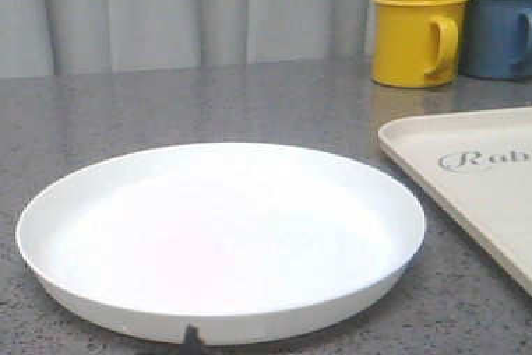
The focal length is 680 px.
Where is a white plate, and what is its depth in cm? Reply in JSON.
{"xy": [221, 236], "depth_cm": 33.7}
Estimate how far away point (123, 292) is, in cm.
29.2
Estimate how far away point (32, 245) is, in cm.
31.2
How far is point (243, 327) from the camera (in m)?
0.245
